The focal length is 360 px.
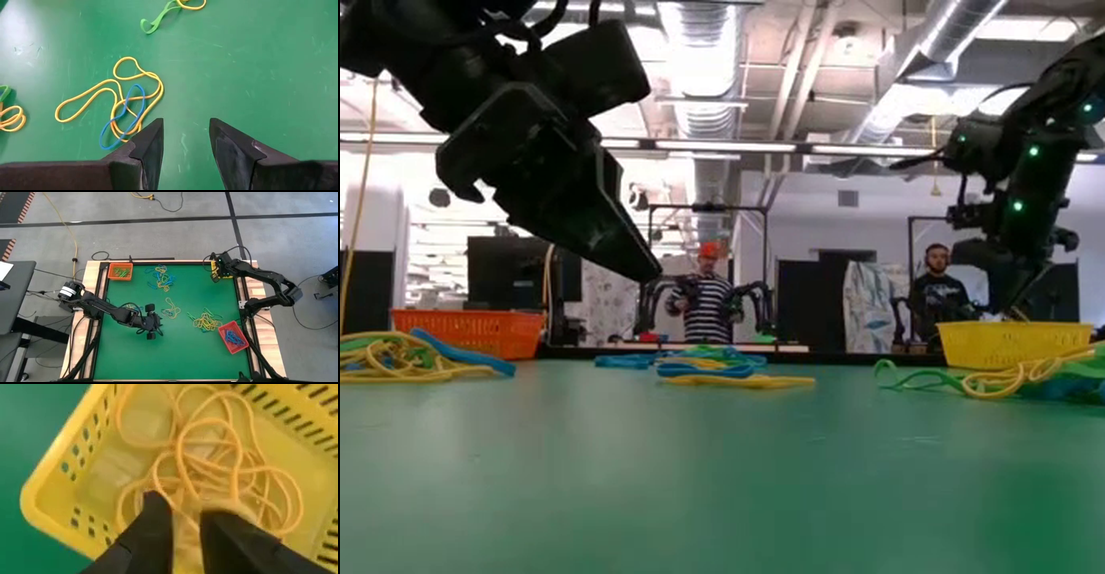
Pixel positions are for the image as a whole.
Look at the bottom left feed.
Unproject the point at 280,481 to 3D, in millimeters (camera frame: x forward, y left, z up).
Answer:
(194, -58, -1)

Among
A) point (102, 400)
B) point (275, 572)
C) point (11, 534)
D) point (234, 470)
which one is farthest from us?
point (234, 470)

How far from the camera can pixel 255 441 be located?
19.4 centimetres

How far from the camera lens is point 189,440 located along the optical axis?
184 mm

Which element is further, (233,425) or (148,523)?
(233,425)

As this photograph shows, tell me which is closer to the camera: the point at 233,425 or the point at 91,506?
the point at 91,506

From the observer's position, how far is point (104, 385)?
11.6 cm

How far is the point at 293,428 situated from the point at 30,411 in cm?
13.5

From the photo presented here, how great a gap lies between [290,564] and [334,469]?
0.152m

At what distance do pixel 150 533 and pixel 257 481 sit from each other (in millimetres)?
124

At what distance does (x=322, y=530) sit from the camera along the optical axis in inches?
7.76

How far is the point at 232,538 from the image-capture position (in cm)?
8.5

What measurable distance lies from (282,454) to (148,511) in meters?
0.125

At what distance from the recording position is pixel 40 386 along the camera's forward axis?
0.169 meters

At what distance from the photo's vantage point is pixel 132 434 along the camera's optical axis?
0.581 feet

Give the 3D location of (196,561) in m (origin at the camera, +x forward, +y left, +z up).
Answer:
(0.176, -0.013, -0.039)

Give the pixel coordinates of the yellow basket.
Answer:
(115, 403)

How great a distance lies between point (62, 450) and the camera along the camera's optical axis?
11.2cm
